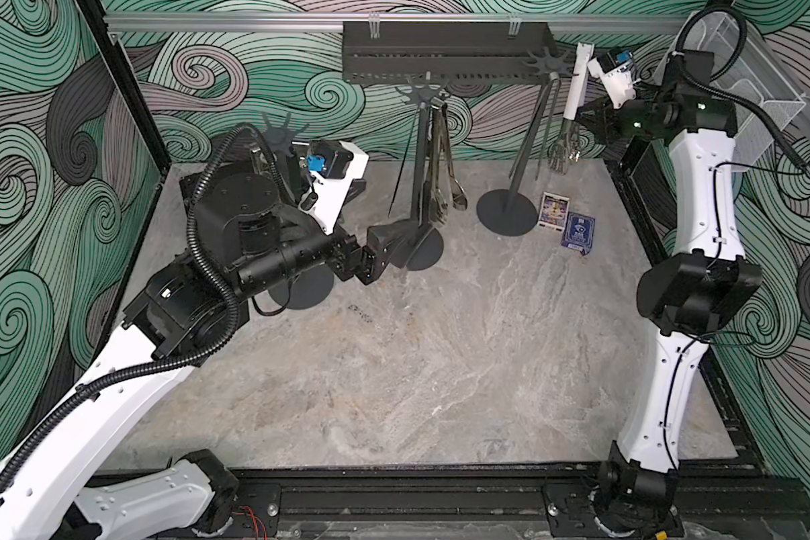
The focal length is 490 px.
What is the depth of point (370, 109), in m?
1.155
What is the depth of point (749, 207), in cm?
88.8
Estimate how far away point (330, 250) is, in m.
0.519
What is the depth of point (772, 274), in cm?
84.0
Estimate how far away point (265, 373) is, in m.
0.893
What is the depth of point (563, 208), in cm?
113.0
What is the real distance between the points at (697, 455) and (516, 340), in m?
0.329
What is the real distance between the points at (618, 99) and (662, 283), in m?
0.331
